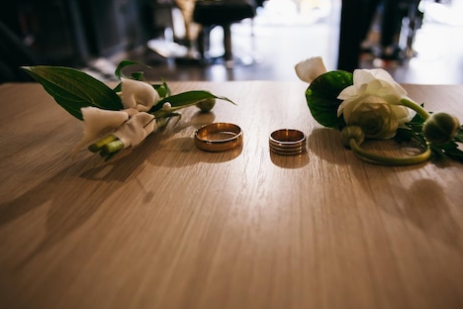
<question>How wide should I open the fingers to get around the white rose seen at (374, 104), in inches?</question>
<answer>I'd put it at 1.2 inches.</answer>
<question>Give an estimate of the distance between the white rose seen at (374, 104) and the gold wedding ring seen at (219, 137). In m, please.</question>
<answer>I get 0.075 meters.</answer>
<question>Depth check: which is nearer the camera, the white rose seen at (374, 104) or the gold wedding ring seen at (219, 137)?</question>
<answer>Looks like the white rose.</answer>
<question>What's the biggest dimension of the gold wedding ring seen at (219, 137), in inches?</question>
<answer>Probably 0.9 inches.</answer>
